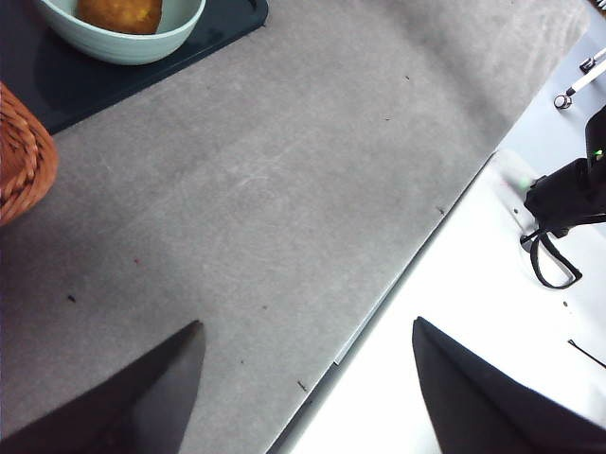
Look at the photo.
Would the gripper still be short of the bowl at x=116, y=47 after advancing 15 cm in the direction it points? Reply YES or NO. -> YES
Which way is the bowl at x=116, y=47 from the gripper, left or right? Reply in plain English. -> My answer: left.
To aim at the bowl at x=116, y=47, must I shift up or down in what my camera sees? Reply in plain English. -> Up from the camera's view.
